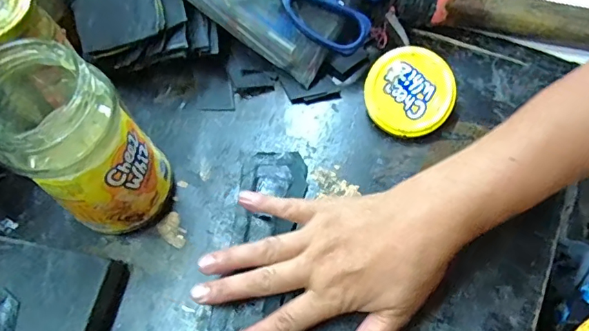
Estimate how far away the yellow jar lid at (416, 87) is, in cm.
38.7
